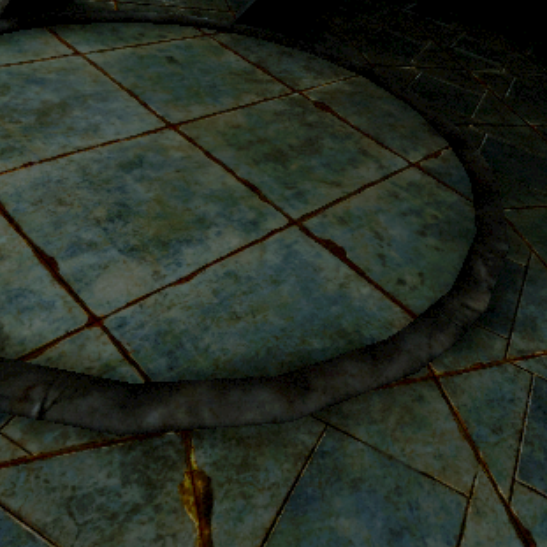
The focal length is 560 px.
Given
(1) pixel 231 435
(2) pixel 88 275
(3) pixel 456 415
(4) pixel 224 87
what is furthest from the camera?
(4) pixel 224 87

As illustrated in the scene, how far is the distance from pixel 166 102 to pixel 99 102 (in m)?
0.37

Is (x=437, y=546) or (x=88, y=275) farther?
(x=88, y=275)

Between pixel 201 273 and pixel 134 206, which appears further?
pixel 134 206

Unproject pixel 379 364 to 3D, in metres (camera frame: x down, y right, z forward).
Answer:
(0.33, 0.41, 2.16)

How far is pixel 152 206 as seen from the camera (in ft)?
8.77

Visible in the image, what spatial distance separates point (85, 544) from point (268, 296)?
1.04 meters

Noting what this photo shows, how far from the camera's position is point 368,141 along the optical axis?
3403 mm

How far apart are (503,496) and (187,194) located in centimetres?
185

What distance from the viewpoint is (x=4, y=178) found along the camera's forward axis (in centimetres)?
267

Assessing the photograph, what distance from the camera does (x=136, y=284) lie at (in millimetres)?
2327

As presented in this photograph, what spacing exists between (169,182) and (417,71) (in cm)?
259

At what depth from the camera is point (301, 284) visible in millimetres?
2443

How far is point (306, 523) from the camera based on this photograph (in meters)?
1.76

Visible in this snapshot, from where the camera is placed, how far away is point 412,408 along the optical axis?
2.07m

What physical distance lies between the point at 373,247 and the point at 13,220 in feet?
5.17

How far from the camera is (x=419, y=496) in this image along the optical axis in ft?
6.07

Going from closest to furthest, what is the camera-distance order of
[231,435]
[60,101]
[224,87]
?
1. [231,435]
2. [60,101]
3. [224,87]

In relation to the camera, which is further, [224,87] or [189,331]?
[224,87]

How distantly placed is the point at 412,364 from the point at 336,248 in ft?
2.28

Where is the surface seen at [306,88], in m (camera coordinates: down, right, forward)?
(-1.30, 0.24, 3.81)

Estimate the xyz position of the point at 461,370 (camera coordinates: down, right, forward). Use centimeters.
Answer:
(37, 75, 222)

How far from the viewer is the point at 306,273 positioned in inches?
98.1
